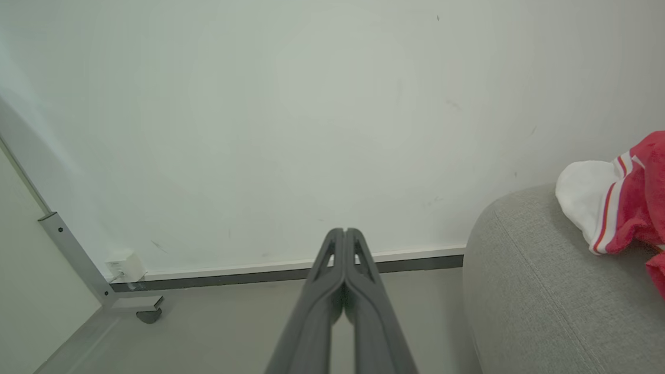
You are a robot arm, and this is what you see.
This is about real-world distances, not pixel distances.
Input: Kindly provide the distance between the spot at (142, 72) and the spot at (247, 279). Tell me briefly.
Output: About 60.3cm.
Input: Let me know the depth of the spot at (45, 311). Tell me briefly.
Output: Its depth is about 68.5cm.
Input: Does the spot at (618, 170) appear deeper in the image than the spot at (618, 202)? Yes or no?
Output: Yes
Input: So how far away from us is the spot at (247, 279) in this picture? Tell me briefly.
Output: I'd say 89.4cm.
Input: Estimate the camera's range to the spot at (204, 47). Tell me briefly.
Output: Estimated at 63.5cm.
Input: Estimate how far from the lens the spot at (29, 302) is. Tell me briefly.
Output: Around 65.9cm.
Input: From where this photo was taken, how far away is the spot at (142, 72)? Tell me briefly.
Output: Estimated at 68.0cm.
